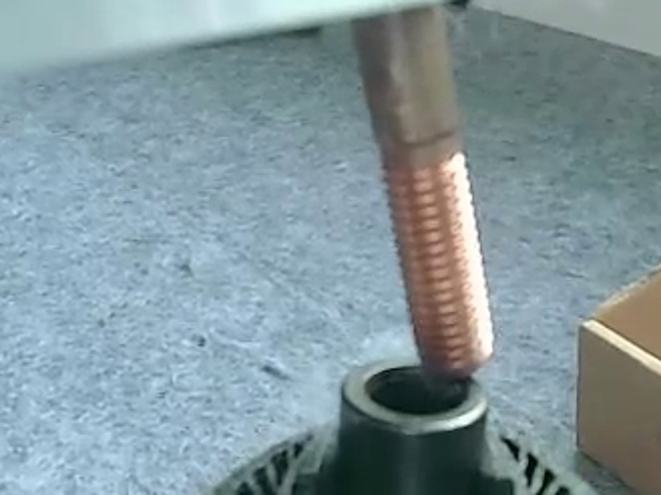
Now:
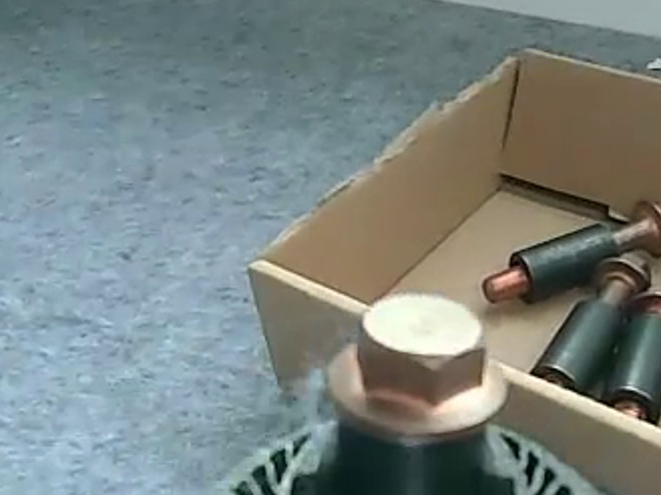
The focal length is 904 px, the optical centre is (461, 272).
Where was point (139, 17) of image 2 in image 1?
[456, 66]
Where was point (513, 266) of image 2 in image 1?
out of view
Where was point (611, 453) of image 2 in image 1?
out of view
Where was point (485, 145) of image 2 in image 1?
out of view
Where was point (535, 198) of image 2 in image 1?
out of view
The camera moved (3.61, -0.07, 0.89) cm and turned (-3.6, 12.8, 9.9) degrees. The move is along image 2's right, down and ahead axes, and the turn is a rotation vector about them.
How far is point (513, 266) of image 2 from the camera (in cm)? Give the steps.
Match in image 1: out of view, so can't triangulate
Depth by eye ≈ 30.7 cm
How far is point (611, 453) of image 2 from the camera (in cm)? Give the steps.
Match in image 1: out of view, so can't triangulate
Depth by eye ≈ 20.9 cm
